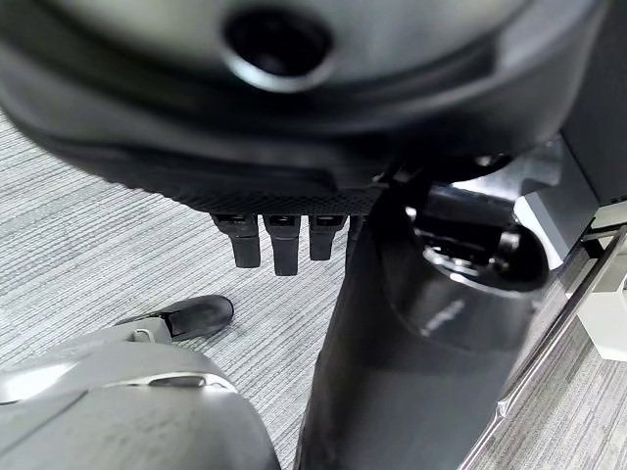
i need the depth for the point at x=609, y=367 The point at x=609, y=367 sits about 90.2 centimetres away.
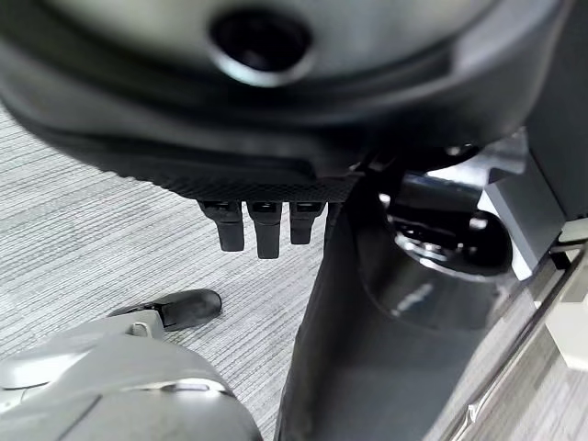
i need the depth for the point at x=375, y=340 The point at x=375, y=340 sits about 6.1 centimetres away.
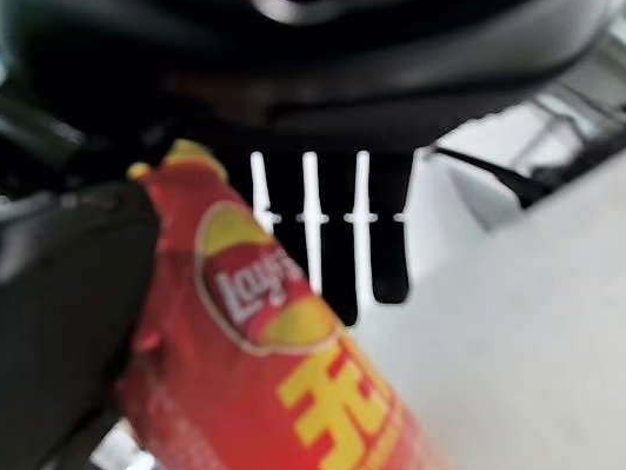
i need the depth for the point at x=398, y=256 The point at x=398, y=256 sits about 12.7 centimetres away.
